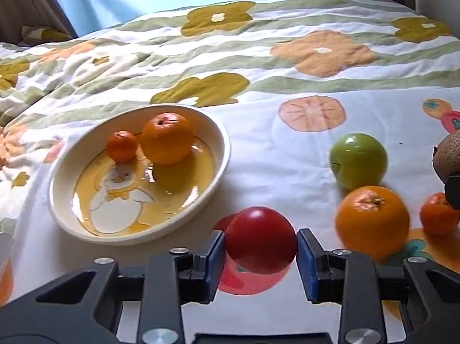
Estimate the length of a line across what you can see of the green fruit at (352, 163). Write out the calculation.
Physical span ≈ 5.4 cm
Edges: (331, 170), (386, 152)
Span in the image = √((386 - 331)² + (170 - 152)²) = 58 px
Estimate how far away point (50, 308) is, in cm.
6.3
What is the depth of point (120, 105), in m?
0.83
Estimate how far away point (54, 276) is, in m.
0.27
